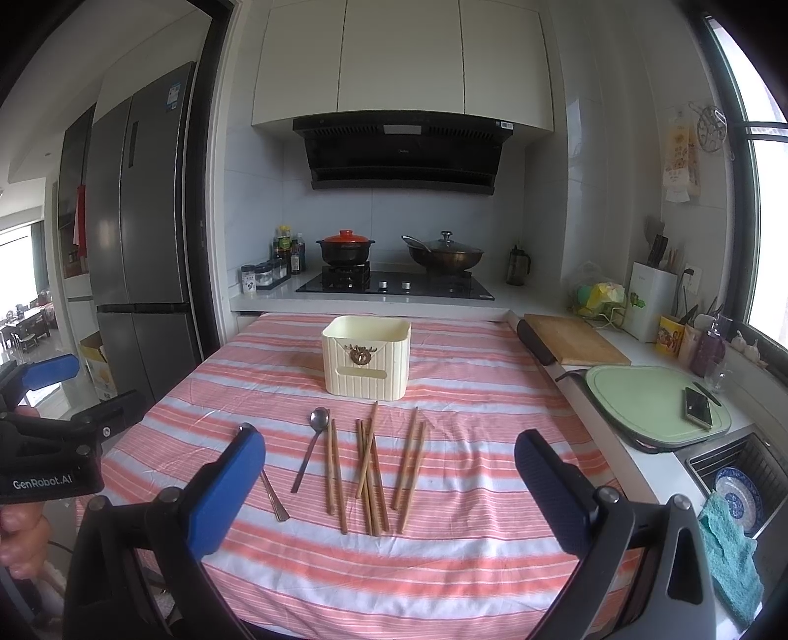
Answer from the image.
Input: If you had to point to where the green board at [644, 399] is, would you point left or right of centre?
Output: Right
Input: Looking at this photo directly, which side of the picture is the wooden board at [573, 340] on, right or left?
Output: Right
Input: Suppose the left side of the image were blacked out. Would the part of the green board at [644, 399] be hidden?
Output: No
